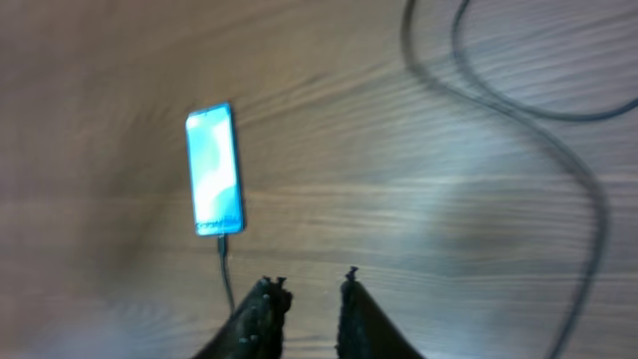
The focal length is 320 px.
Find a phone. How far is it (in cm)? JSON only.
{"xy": [217, 203], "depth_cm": 40.4}
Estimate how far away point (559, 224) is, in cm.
26.4
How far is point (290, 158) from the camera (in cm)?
37.1
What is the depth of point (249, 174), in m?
0.395
